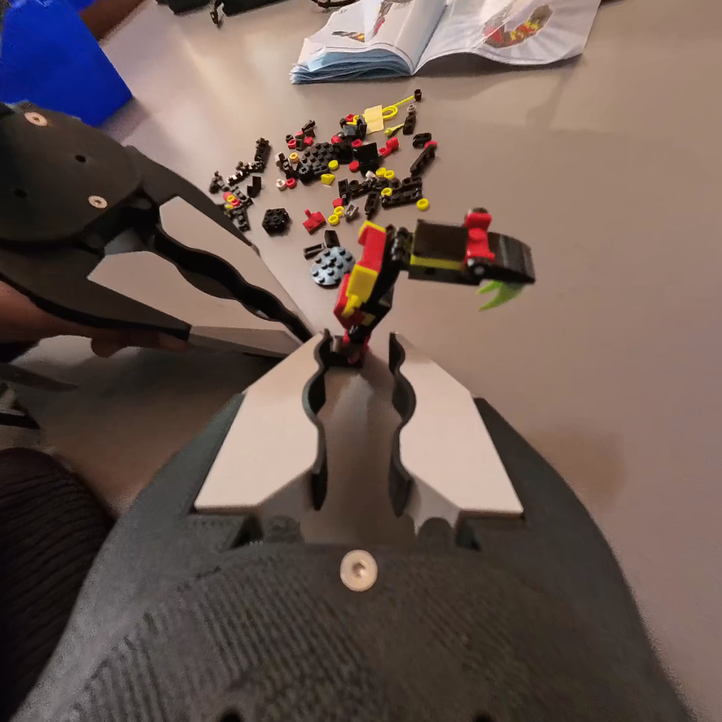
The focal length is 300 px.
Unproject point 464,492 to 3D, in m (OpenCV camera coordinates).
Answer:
(0.023, 0.029, 0.066)

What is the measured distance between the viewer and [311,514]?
0.507 ft

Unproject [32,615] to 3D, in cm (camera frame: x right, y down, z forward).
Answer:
(-13.7, 10.6, 12.6)

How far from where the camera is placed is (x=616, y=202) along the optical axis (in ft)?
0.583

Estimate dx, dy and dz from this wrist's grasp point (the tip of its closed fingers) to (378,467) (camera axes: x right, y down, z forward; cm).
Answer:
(0.9, 6.9, 0.3)

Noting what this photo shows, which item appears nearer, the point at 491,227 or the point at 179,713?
the point at 179,713

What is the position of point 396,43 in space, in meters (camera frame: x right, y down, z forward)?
(0.031, -0.278, 0.265)

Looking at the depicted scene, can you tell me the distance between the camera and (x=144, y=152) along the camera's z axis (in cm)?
34.4

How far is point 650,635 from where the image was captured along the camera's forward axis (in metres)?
0.109

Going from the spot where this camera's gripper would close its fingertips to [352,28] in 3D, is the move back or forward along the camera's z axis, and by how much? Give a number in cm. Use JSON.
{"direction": "forward", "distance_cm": 14.4}

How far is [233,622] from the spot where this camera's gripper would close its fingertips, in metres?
0.122

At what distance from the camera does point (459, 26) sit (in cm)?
26.4

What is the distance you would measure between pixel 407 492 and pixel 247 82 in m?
0.465

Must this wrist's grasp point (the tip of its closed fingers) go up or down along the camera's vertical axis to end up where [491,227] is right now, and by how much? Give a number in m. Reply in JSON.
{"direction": "up", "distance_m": 0.071}

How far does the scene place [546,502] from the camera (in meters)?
0.064

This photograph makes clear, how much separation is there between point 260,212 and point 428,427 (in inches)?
9.76

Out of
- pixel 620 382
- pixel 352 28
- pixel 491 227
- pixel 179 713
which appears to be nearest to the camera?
pixel 179 713

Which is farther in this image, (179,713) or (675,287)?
(675,287)

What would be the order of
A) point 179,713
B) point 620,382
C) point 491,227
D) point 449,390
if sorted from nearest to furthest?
point 179,713 → point 449,390 → point 620,382 → point 491,227

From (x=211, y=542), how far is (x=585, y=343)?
17.6cm

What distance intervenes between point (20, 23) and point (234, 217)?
13.25 inches

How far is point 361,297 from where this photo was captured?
0.365 ft

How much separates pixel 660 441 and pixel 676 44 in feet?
0.931

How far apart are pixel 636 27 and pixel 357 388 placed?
34.2cm

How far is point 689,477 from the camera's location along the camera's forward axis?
0.123 m

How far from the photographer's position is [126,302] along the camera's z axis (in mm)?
123

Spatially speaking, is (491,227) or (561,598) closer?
(561,598)
